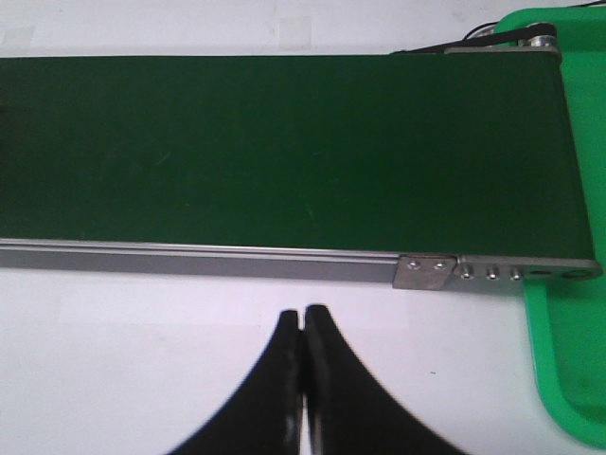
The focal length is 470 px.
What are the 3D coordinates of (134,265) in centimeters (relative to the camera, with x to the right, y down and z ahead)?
(-12.9, 3.9, 36.6)

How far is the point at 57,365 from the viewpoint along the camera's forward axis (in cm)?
34.0

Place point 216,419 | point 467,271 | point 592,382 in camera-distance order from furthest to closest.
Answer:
point 592,382, point 467,271, point 216,419

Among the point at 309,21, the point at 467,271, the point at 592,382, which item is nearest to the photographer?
the point at 467,271

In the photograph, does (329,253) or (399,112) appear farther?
(399,112)

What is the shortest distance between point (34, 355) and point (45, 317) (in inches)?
1.12

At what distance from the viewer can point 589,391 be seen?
302 mm

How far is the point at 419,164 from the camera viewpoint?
30.1 cm

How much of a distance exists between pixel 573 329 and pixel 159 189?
294 millimetres

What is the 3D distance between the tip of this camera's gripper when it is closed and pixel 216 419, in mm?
49

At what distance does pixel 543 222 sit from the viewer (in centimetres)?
27.9

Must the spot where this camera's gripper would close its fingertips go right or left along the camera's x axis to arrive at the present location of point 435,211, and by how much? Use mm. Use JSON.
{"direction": "right", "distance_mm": 80}

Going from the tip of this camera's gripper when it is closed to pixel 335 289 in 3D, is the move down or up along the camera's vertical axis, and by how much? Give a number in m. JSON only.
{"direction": "down", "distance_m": 0.022}

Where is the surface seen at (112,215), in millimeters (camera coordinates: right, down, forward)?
(-123, -1, 306)

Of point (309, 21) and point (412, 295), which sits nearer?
point (412, 295)

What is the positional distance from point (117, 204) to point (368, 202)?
0.164 metres

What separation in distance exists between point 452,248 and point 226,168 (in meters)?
0.153

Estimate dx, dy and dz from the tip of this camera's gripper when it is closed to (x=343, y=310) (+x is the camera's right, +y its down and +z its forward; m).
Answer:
(0.029, 0.036, 0.224)

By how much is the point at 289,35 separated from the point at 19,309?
0.329 meters

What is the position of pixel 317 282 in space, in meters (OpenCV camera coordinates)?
(0.013, 0.050, 0.350)

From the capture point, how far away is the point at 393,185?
0.297 meters

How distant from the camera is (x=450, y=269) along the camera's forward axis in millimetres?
291

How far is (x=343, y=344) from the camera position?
0.093 meters

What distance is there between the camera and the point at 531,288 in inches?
11.97

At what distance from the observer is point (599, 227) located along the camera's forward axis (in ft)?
1.128

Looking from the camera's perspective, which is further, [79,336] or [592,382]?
[79,336]

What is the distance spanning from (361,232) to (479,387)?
13.4 centimetres
